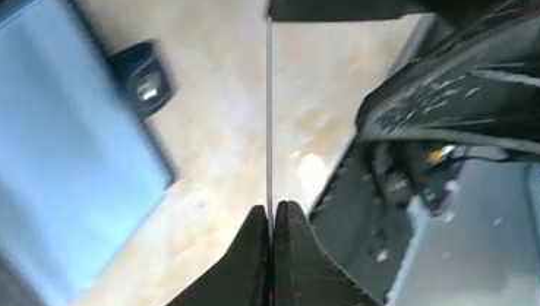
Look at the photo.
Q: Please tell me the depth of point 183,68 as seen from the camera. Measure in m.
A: 0.29
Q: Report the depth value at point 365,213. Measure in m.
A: 0.43
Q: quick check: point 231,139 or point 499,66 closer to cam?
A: point 499,66
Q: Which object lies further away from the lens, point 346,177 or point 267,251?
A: point 346,177
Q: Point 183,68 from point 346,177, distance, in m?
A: 0.16
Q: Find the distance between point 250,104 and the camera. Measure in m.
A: 0.33
